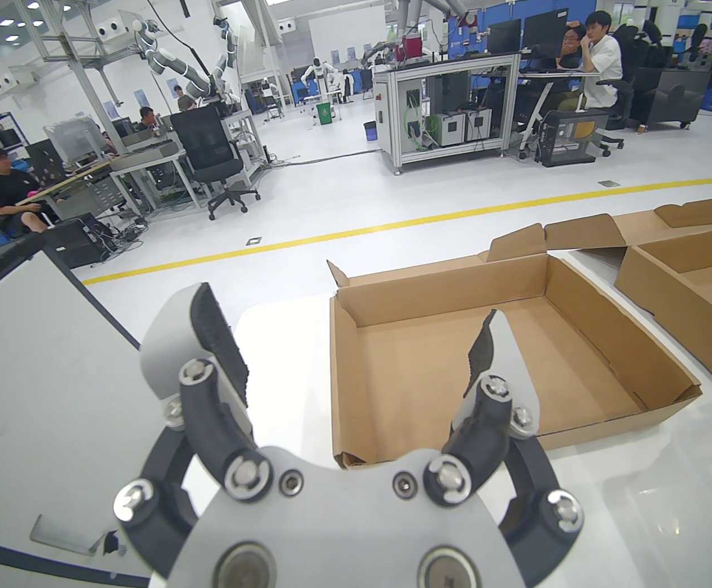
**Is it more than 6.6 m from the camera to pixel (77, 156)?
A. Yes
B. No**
B

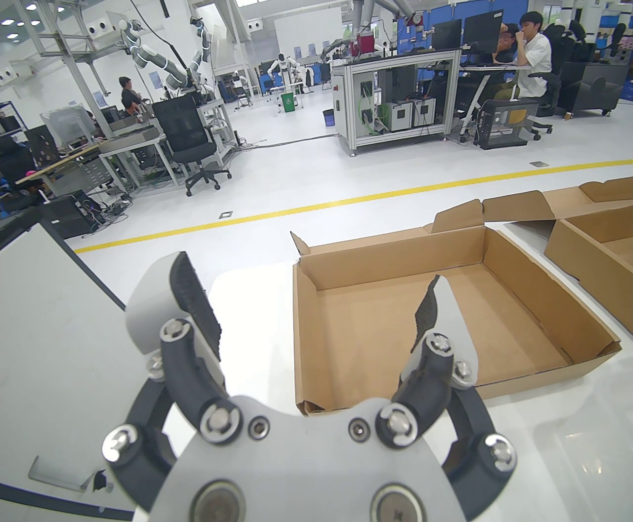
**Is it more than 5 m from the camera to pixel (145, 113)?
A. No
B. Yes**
A

